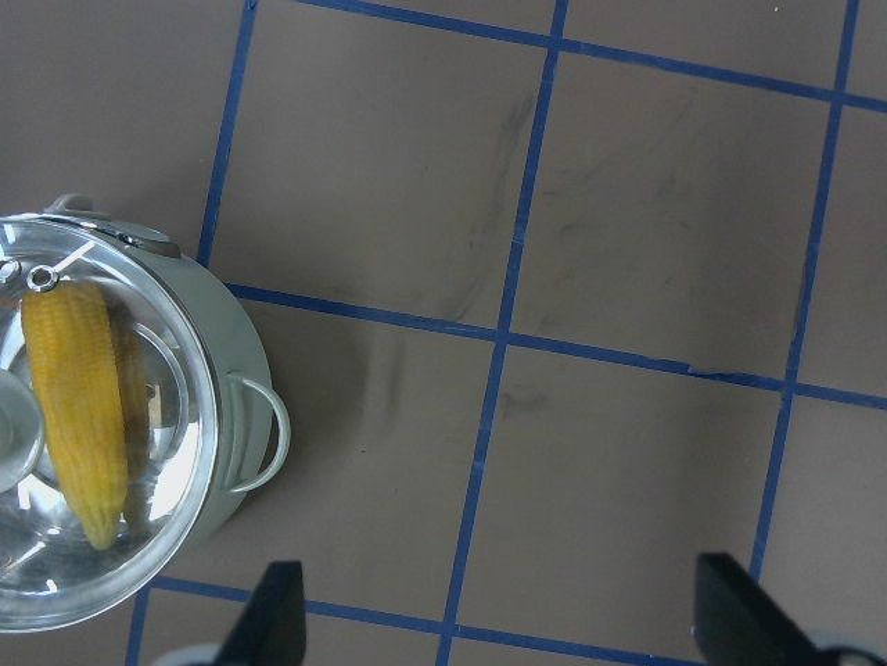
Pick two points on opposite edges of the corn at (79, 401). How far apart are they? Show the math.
Physical size ~ 17.6 cm
Endpoints: (58, 285), (107, 547)
Apparent size = sqrt((107 - 58)**2 + (547 - 285)**2) = 267 px
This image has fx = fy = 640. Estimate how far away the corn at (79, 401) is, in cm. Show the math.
Distance = focal length * physical size / apparent size = 640 * 17.6 / 267 = 42.2 cm
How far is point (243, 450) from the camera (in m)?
0.405
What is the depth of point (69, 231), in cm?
37.7
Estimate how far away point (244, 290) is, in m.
0.506
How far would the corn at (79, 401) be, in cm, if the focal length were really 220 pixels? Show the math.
Distance = focal length * physical size / apparent size = 220 * 17.6 / 267 = 14.5 cm
